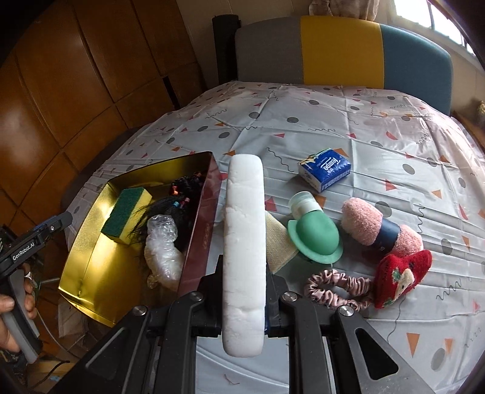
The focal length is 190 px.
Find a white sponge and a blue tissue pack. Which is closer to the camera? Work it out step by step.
White sponge: at (245, 226), depth ~ 7.9 cm
Blue tissue pack: at (322, 168), depth ~ 24.9 cm
Depths: 7.9 < 24.9
Closer: white sponge
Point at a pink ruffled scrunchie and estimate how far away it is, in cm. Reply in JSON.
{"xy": [356, 286], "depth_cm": 15.2}
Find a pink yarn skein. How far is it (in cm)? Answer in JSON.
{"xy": [361, 219], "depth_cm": 18.2}
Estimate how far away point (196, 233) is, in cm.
19.9
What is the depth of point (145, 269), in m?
0.24
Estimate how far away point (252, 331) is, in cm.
6.4
